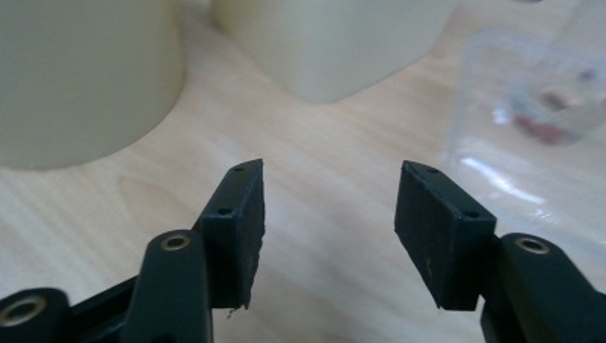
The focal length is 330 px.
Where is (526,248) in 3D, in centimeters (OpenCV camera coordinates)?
(4.4, 1.5, 6.5)

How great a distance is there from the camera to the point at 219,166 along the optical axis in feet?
0.596

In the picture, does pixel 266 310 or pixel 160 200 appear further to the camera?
pixel 160 200

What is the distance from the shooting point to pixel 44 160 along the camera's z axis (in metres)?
0.164

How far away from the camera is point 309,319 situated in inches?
5.61

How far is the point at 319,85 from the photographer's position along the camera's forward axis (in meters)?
0.202

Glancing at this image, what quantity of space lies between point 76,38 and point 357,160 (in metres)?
0.145

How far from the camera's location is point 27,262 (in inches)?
5.67

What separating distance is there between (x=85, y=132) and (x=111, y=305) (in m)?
0.129

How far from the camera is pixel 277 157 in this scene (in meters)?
0.189

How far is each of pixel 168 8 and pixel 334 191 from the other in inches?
5.20

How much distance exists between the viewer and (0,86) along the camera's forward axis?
12.4cm

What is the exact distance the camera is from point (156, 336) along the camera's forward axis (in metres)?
0.046

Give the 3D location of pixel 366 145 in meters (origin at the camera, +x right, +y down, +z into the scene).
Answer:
(0.038, -0.016, 0.199)

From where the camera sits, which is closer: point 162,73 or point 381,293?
point 381,293

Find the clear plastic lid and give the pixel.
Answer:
(537, 127)

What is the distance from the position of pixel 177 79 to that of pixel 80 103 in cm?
6.3
